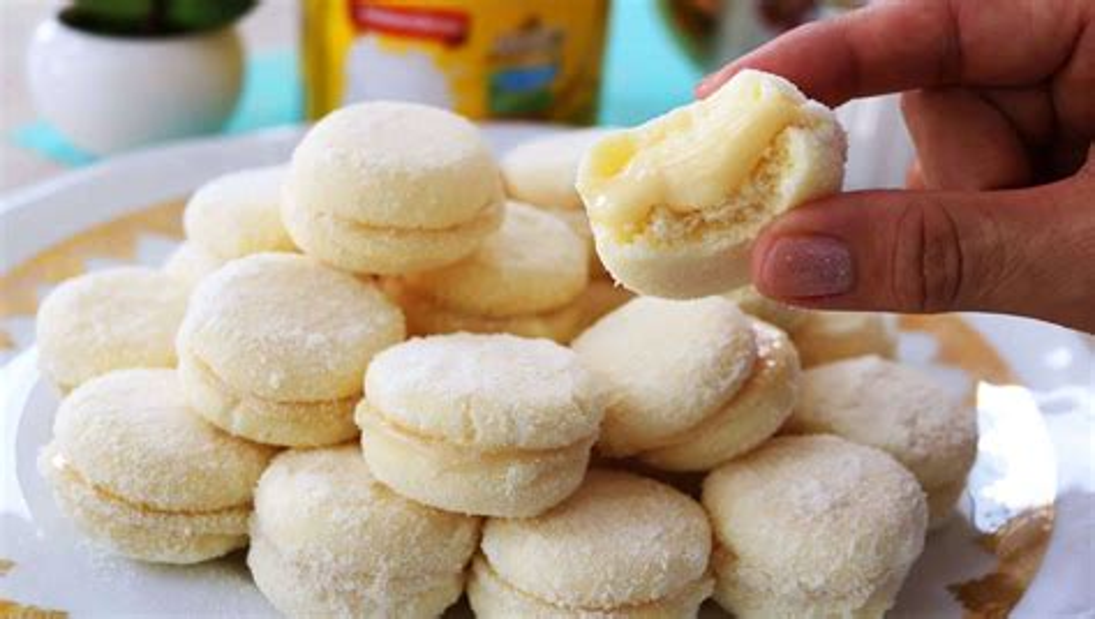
**Question:** I'm trying to tell which is farther from the camera, the surface at (918, 236) or the surface at (994, 169).
(A) the surface at (994, 169)
(B) the surface at (918, 236)
**Answer:** A

**Question:** The sandwich cookie at pixel (708, 183) is how far from the camera?
(A) 305mm
(B) 593mm
**Answer:** A

**Question:** In this picture, how far from the camera is the surface at (853, 239)?
(A) 95mm
(B) 53mm
(C) 170mm
(D) 303mm
**Answer:** D

**Question:** The surface at (851, 51) is less than 850mm from camera, true?
(A) No
(B) Yes
**Answer:** B

